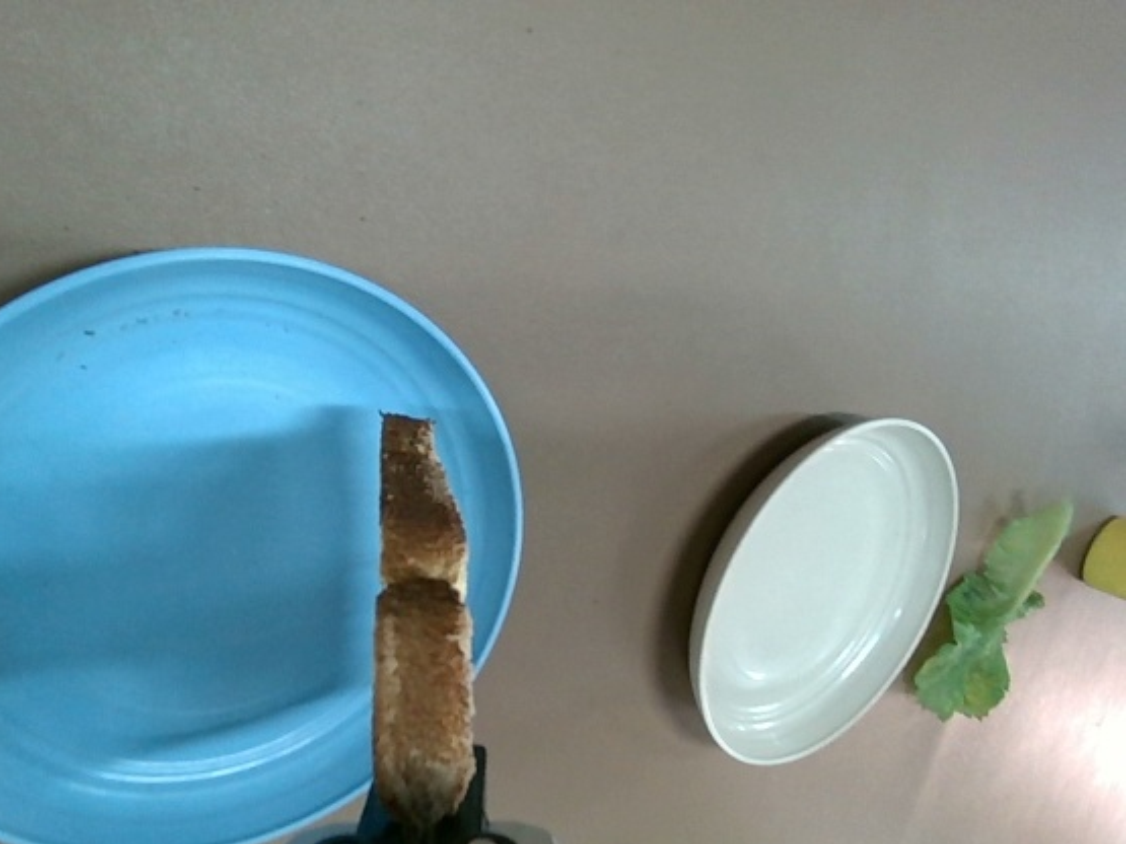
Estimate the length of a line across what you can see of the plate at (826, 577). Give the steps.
Real span ≈ 19.5 cm
Opposite edges: (730, 751), (914, 422)
Span in the image = sqrt((914 - 730)^2 + (751 - 422)^2) = 377 px
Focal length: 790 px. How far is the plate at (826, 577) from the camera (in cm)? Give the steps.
Depth = focal length * real span / span in the image = 790 * 19.5 / 377 = 40.9 cm
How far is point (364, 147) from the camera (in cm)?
24.0
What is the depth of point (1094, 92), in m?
0.42
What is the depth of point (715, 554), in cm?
37.8
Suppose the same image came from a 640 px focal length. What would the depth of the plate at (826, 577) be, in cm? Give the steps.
Depth = focal length * real span / span in the image = 640 * 19.5 / 377 = 33.1 cm
